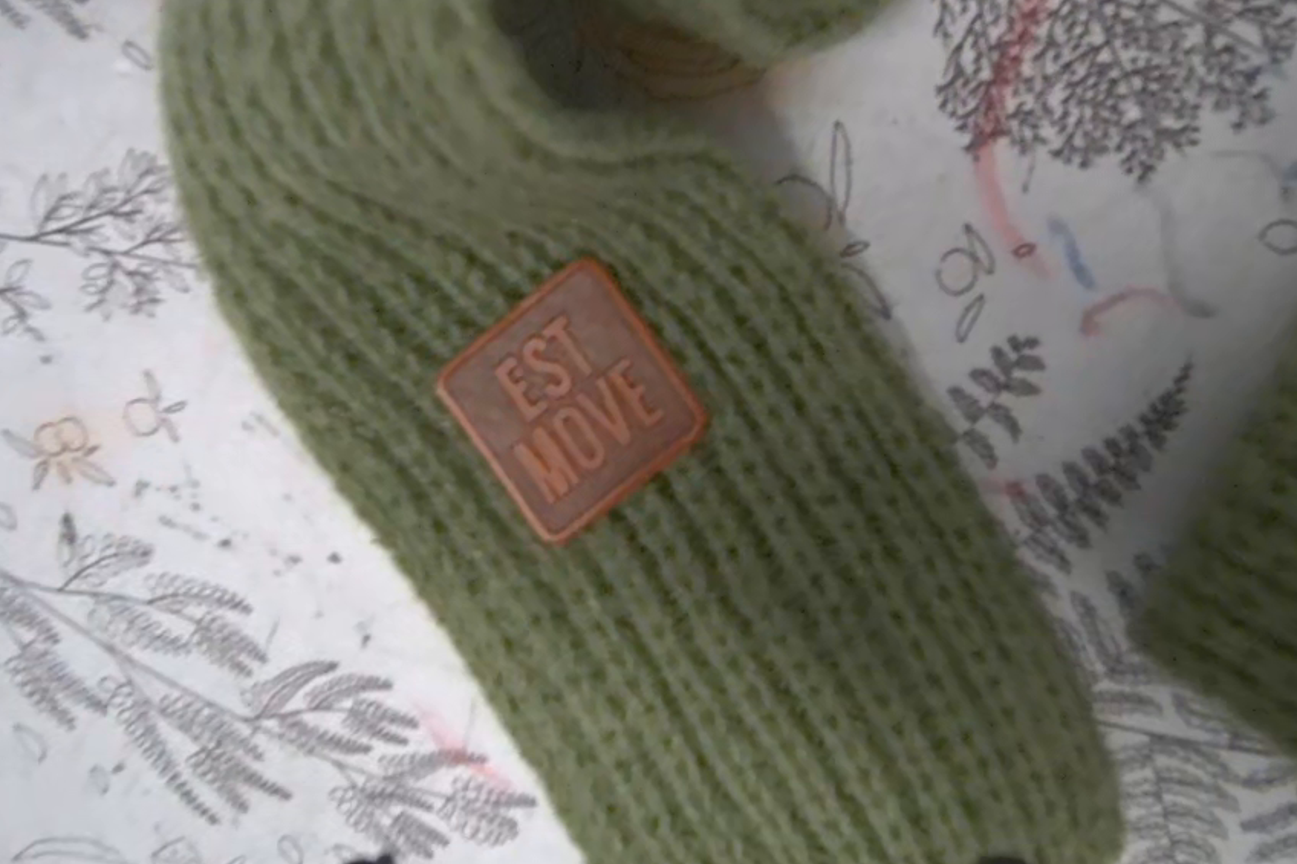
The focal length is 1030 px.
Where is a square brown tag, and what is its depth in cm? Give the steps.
Pixel: (574, 401)
Opposite edges: (509, 314), (634, 491)
Apparent size = √((634 − 509)² + (491 − 314)²) = 217 px
True size ≈ 3.1 cm
Distance = focal length × true size / apparent size = 1030 × 3.1 / 217 = 14.7 cm
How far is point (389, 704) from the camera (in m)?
0.17
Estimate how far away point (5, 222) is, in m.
0.17
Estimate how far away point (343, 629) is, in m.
0.17
